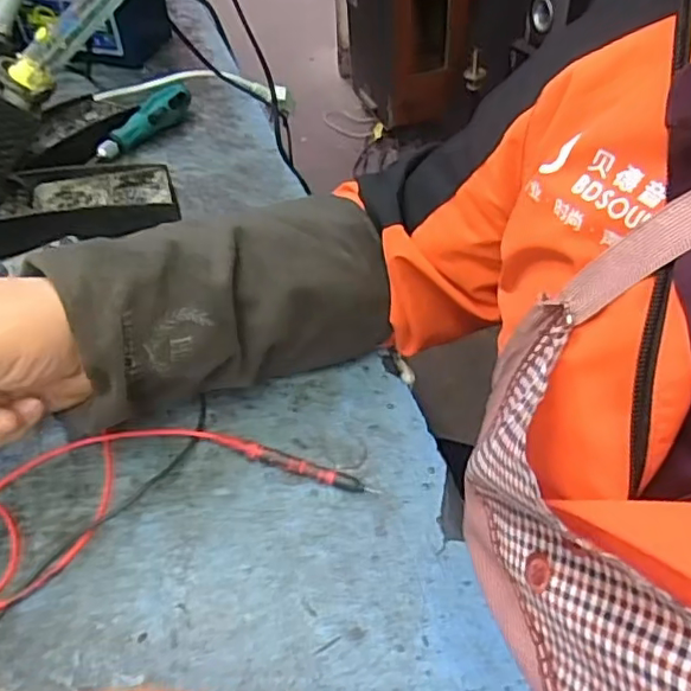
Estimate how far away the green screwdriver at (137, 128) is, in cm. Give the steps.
Opposite edges: (95, 151), (190, 94)
Real size parallel to the image plane ≈ 11.1 cm
Apparent size = sqrt((190 - 95)^2 + (151 - 94)^2) = 111 px
Focal length ≈ 670 px
Distance = focal length * real size / apparent size = 670 * 11.1 / 111 = 67.0 cm
